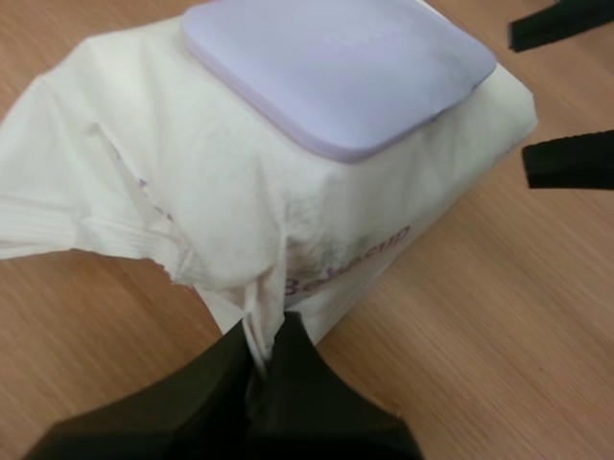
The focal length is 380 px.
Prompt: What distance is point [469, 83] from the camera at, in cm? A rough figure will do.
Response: roughly 12 centimeters

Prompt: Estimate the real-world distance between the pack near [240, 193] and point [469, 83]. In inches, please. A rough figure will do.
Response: roughly 3 inches

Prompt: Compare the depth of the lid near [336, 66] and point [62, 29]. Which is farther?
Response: point [62, 29]

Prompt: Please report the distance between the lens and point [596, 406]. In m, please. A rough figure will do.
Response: roughly 0.18 meters

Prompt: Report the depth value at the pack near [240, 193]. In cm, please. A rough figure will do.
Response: roughly 9 centimeters

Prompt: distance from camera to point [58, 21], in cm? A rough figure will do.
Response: roughly 19 centimeters

